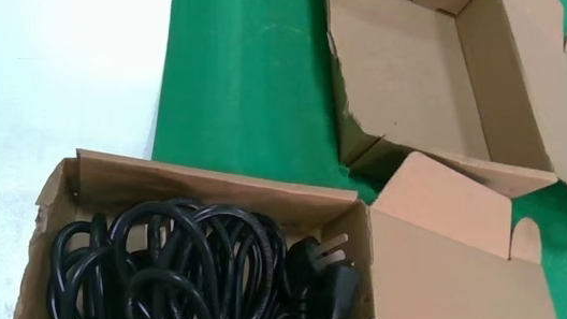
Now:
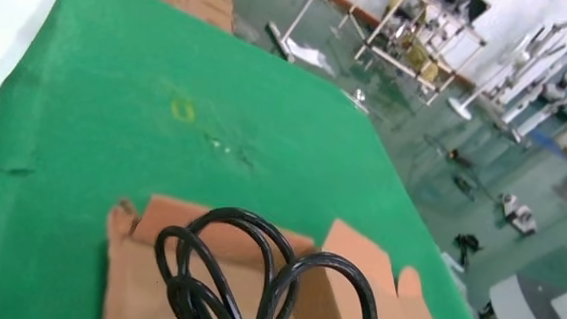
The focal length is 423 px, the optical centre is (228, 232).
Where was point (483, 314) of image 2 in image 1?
out of view
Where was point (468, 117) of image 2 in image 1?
out of view
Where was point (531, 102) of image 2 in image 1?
out of view
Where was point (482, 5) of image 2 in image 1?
out of view
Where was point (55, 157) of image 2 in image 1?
out of view
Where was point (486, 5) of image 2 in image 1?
out of view
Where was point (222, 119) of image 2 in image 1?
out of view
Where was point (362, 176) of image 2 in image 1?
out of view
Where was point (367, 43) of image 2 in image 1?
out of view
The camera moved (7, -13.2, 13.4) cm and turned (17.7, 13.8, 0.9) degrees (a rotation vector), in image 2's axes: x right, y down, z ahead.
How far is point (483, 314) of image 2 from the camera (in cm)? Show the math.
Same point in image 1: out of view, so can't triangulate
Estimated depth ≈ 208.0 cm
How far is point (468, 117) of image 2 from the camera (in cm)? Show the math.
Same point in image 1: out of view, so can't triangulate
Estimated depth ≈ 481.0 cm
